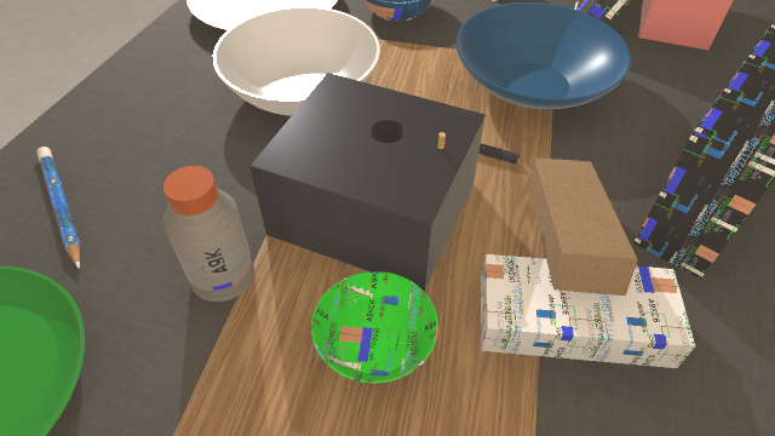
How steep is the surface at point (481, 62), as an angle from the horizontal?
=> 37 deg
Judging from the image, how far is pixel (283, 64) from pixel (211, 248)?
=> 28.4 centimeters
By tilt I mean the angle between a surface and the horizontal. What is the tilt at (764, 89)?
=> 0 deg
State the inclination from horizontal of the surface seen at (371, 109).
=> 0 deg
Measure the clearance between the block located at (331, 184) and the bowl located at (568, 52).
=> 7.5 centimeters
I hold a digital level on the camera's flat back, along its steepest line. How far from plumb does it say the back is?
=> 49 deg
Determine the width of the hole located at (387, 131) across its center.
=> 2.5 centimeters
